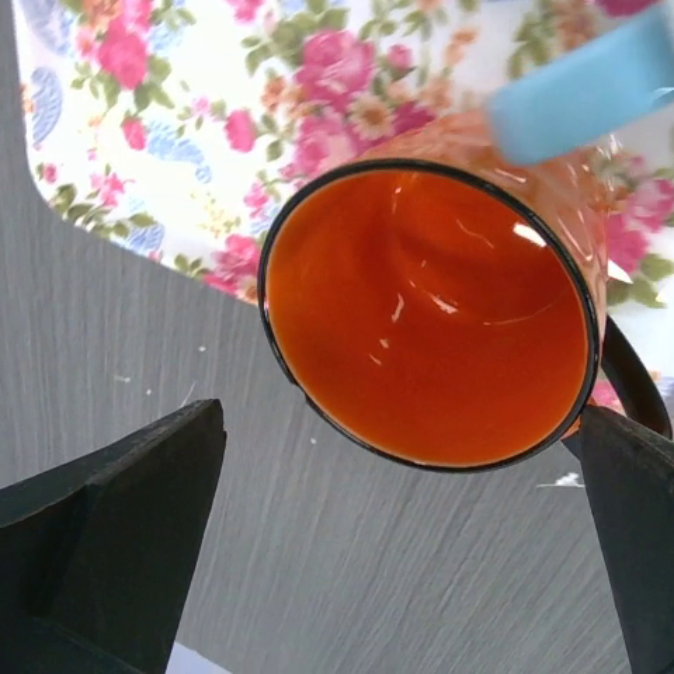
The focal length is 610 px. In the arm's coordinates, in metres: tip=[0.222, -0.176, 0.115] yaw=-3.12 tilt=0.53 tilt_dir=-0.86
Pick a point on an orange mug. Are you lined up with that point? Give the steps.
Orange mug: at (461, 288)
Going straight down, the gripper lands at: (467, 313)
Offset right in the picture ≈ -0.003 m
Offset up in the picture ≈ 0.008 m
Picture right, in the arm's axes = (cos(yaw), sin(yaw)) = (cos(-3.12), sin(-3.12)) = (-1.000, -0.022)
Picture up, in the arm's axes = (-sin(yaw), cos(yaw)) = (0.022, -1.000)
Move = offset right × picture right + offset up × picture up = -0.003 × (-1.000, -0.022) + 0.008 × (0.022, -1.000) = (0.003, -0.008) m
New position = tip + move = (0.222, -0.176) + (0.003, -0.008) = (0.225, -0.184) m
Length of the move = √(0.003² + (-0.008)²) = 0.009 m
Lined up (within 0.02 m)? 0.009 < 0.02, so yes
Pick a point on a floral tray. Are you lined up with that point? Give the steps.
Floral tray: at (201, 101)
Going straight down, the gripper lands at: (467, 313)
Offset right in the picture ≈ -0.120 m
Offset up in the picture ≈ 0.060 m
Picture right, in the arm's axes = (cos(yaw), sin(yaw)) = (cos(-3.12), sin(-3.12)) = (-1.000, -0.022)
Picture up, in the arm's axes = (-sin(yaw), cos(yaw)) = (0.022, -1.000)
Move = offset right × picture right + offset up × picture up = -0.120 × (-1.000, -0.022) + 0.060 × (0.022, -1.000) = (0.121, -0.057) m
New position = tip + move = (0.222, -0.176) + (0.121, -0.057) = (0.343, -0.233) m
Length of the move = √(0.121² + (-0.057)²) = 0.134 m
Lined up (within 0.02 m)? 0.134 ≥ 0.02, so no
